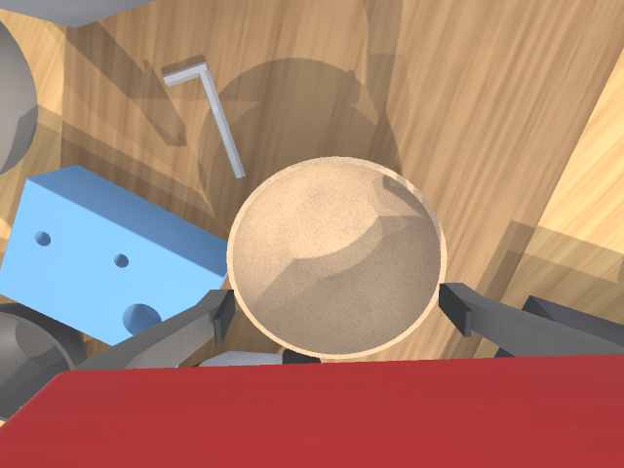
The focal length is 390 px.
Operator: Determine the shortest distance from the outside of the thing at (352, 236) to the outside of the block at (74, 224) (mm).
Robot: around 5 mm
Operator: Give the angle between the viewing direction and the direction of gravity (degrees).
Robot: around 19°
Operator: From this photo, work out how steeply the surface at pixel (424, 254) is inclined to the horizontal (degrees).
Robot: around 69°
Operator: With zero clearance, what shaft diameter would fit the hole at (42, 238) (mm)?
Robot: around 8 mm
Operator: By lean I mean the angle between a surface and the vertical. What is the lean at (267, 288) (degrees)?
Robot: around 27°
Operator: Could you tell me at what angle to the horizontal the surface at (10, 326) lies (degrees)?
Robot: around 39°
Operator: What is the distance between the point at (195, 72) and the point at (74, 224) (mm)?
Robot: around 96 mm
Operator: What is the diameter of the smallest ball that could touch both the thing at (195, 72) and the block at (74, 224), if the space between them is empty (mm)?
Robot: around 38 mm
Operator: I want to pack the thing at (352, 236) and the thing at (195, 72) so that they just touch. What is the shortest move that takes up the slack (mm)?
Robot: around 22 mm
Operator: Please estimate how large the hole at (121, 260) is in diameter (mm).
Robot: around 8 mm
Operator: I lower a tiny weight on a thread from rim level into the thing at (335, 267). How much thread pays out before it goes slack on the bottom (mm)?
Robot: around 43 mm
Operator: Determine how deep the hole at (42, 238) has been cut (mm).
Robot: around 7 mm
